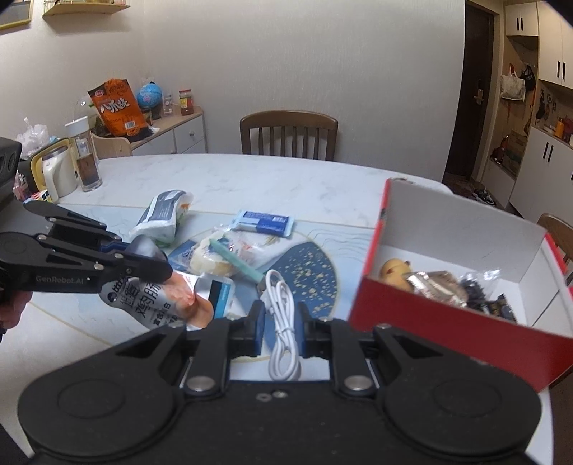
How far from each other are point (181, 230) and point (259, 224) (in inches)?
5.23

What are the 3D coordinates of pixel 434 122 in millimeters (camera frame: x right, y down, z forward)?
(730, -548, 1087)

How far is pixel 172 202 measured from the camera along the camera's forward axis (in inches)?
14.88

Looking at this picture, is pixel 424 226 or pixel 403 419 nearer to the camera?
pixel 403 419

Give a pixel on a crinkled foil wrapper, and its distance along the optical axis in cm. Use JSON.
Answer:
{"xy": [436, 286], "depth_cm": 25.0}

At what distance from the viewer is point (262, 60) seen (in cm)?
107.1

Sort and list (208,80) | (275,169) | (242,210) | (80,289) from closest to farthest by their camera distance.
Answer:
(80,289) → (242,210) → (275,169) → (208,80)

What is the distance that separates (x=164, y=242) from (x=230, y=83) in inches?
42.82

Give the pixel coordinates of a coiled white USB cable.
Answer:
(282,322)

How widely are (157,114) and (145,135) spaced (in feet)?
1.609

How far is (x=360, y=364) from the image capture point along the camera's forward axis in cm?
6.5

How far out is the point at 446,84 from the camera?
963 millimetres

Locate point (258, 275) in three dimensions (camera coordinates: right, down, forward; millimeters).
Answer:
(-34, 52, 316)

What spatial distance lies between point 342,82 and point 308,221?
0.955 m

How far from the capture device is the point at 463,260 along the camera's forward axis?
34.6cm

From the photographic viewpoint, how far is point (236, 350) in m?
0.091

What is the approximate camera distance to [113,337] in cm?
24.5

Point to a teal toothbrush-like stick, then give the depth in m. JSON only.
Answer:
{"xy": [237, 265], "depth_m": 0.312}

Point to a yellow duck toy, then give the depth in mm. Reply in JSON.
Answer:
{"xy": [395, 274], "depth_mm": 280}

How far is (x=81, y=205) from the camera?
510 millimetres

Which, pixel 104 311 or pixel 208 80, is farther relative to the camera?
pixel 208 80

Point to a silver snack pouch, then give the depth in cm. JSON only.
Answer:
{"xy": [158, 304], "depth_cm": 18.2}

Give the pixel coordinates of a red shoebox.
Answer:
[463,286]
